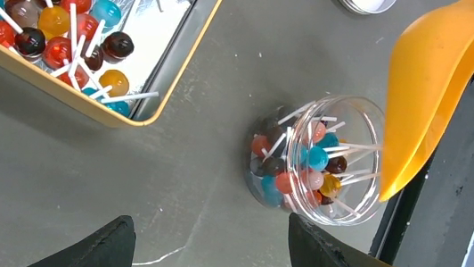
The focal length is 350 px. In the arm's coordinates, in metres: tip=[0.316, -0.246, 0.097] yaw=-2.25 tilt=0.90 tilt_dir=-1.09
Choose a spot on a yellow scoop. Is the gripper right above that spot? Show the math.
Yellow scoop: at (437, 54)
Going straight down, the gripper lands at: (154, 201)
Offset right in the picture ~ 0.117 m
Offset up in the picture ~ 0.081 m
Picture right, in the arm's axes = (cos(yaw), sin(yaw)) = (cos(-2.25), sin(-2.25)) = (-0.628, -0.778)
Picture up, in the arm's axes = (-sin(yaw), cos(yaw)) = (0.778, -0.628)
Move = offset right * picture right + offset up * picture up = 0.117 * (-0.628, -0.778) + 0.081 * (0.778, -0.628) = (-0.010, -0.142) m
Goal = tip + move = (0.316, -0.246) + (-0.010, -0.142) = (0.306, -0.388) m
Distance to move = sqrt((-0.010)**2 + (-0.142)**2) = 0.142 m
Lined up (within 0.02 m)? 0.142 >= 0.02, so no
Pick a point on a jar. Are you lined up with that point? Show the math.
Jar: at (313, 155)
Going straight down, the gripper lands at: (154, 201)
Offset right in the picture ~ 0.091 m
Offset up in the picture ~ 0.029 m
Picture right, in the arm's axes = (cos(yaw), sin(yaw)) = (cos(-2.25), sin(-2.25)) = (-0.628, -0.778)
Picture up, in the arm's axes = (-sin(yaw), cos(yaw)) = (0.778, -0.628)
Move = offset right * picture right + offset up * picture up = 0.091 * (-0.628, -0.778) + 0.029 * (0.778, -0.628) = (-0.035, -0.089) m
Goal = tip + move = (0.316, -0.246) + (-0.035, -0.089) = (0.281, -0.335) m
Distance to move = sqrt((-0.035)**2 + (-0.089)**2) = 0.096 m
Lined up (within 0.02 m)? 0.096 >= 0.02, so no
